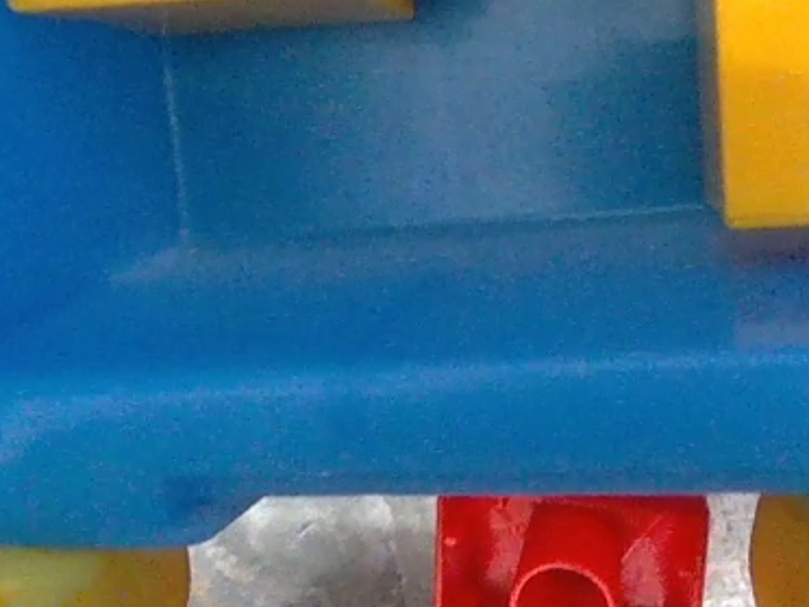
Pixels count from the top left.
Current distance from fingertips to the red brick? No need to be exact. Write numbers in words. Nineteen millimetres.
